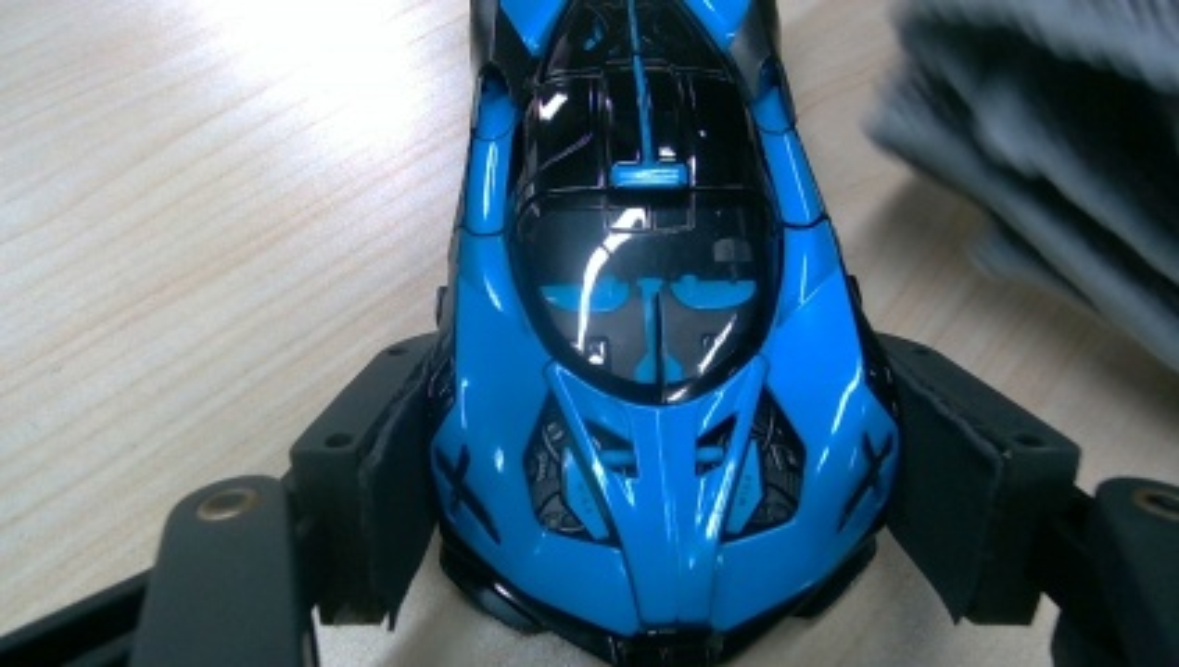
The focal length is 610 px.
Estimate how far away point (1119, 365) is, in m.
0.113
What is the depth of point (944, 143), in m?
0.101
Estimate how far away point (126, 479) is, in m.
0.103
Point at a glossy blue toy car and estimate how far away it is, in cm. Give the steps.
Location: (665, 446)
Opposite edges: (440, 332), (871, 332)
Span in pixels = 871 - 440 = 431 px
Real span: about 5.6 cm
Depth = focal length * real span / span in pixels = 610 * 5.6 / 431 = 7.9 cm
